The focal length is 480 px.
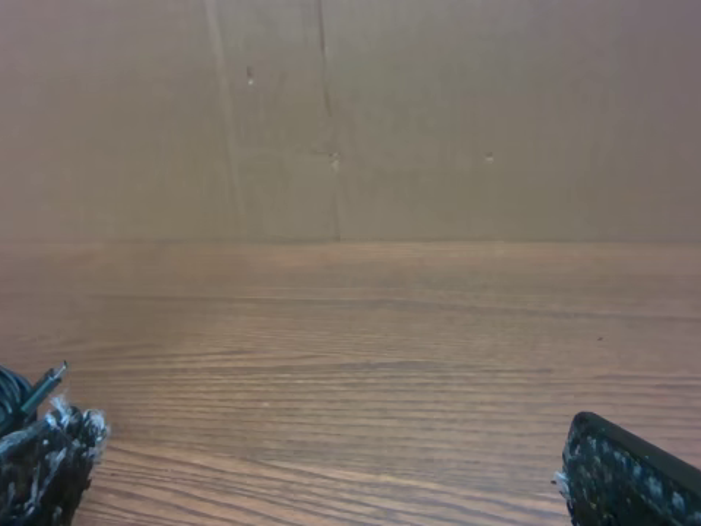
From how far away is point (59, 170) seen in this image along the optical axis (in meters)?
0.706

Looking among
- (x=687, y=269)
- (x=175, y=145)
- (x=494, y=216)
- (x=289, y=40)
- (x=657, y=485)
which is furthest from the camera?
(x=175, y=145)

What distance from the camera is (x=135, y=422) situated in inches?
14.40

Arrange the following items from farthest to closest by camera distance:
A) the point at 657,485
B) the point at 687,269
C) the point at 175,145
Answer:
the point at 175,145 > the point at 687,269 > the point at 657,485

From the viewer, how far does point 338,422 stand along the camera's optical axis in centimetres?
35.1

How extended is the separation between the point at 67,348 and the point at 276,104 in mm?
370

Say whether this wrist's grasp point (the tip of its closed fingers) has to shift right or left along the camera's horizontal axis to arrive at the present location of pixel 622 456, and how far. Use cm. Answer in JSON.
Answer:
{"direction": "right", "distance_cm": 4.8}

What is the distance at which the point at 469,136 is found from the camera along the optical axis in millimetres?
569

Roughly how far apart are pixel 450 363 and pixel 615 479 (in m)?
0.328

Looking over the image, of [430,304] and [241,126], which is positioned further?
[241,126]

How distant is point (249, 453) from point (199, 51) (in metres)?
0.493

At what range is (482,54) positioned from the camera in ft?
1.737

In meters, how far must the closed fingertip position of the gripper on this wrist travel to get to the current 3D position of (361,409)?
0.276

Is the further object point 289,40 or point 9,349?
point 289,40

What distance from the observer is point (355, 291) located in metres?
0.526

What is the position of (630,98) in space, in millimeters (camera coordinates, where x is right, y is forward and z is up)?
(304, 519, 179)

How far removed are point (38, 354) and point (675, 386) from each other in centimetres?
56.6

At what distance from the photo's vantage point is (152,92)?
0.624 metres

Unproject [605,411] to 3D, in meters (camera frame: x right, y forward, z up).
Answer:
(0.181, 0.340, -0.105)

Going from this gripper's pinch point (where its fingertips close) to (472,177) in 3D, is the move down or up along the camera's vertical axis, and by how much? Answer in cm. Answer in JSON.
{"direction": "up", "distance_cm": 14.0}

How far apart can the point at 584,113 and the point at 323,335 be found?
38.1 centimetres

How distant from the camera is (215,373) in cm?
41.5

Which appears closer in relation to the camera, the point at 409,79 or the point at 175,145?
the point at 409,79

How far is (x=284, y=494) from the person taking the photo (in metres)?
0.299

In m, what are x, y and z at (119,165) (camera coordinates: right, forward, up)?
(-0.340, 0.681, 0.142)

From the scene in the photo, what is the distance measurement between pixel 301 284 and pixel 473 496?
319 millimetres

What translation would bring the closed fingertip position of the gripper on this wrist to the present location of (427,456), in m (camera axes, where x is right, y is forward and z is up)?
(0.054, 0.223, -0.095)
